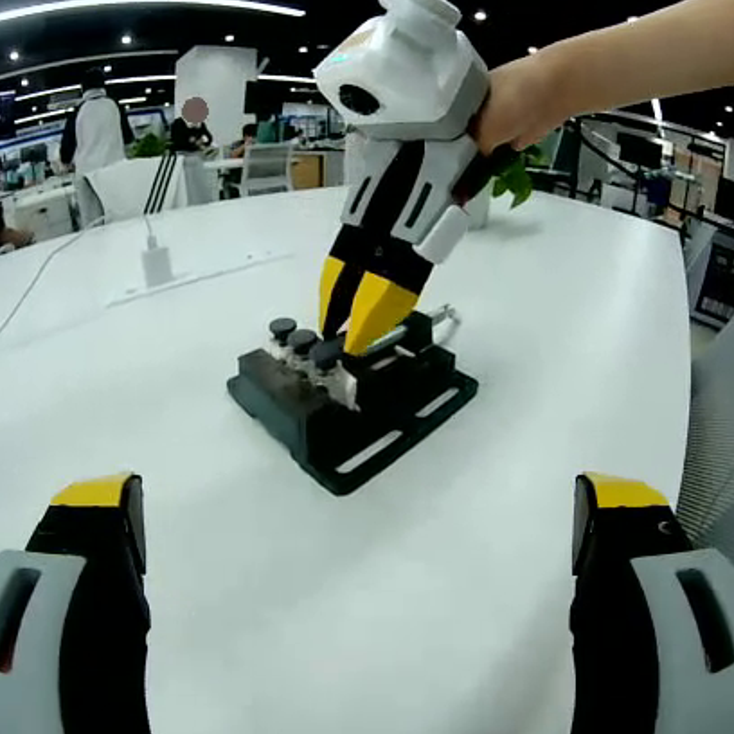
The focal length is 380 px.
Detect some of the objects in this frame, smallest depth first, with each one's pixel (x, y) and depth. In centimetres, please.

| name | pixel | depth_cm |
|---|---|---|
| black knob | [357, 99] | 17.1 |
| black knob | [326, 355] | 22.0 |
| black knob | [301, 342] | 23.2 |
| black knob | [281, 328] | 24.5 |
| white office chair | [267, 168] | 307.6 |
| computer monitor | [646, 153] | 340.7 |

